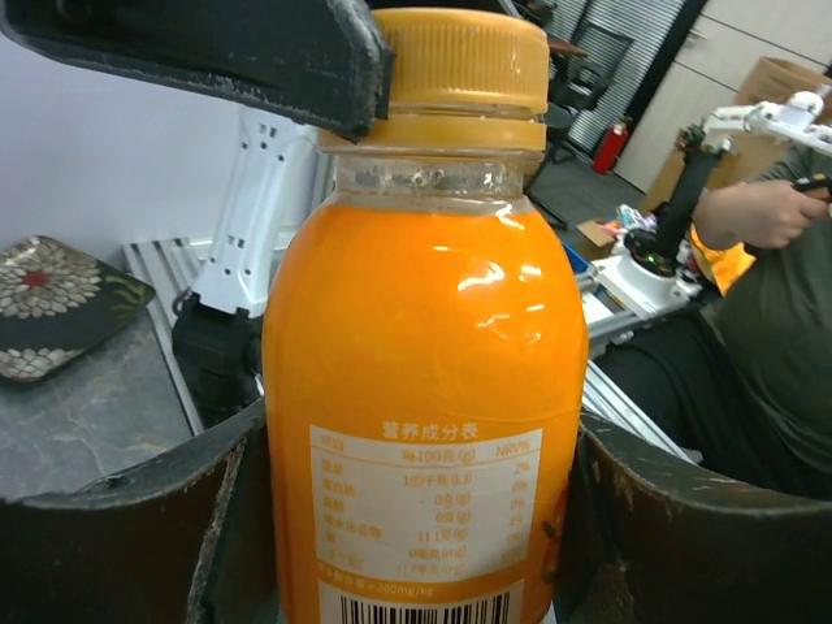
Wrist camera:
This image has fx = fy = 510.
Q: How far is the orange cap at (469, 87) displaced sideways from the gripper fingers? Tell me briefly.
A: 0.8 cm to the right, roughly.
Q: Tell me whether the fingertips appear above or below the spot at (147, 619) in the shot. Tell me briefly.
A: The fingertips appear above the spot at (147, 619) in the shot.
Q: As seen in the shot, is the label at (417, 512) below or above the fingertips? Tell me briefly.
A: The label at (417, 512) appears below the fingertips in the shot.
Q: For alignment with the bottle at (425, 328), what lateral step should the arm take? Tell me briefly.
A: I'd say 0.2 cm to the right.
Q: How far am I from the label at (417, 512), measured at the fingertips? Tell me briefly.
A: It's 7.1 cm.
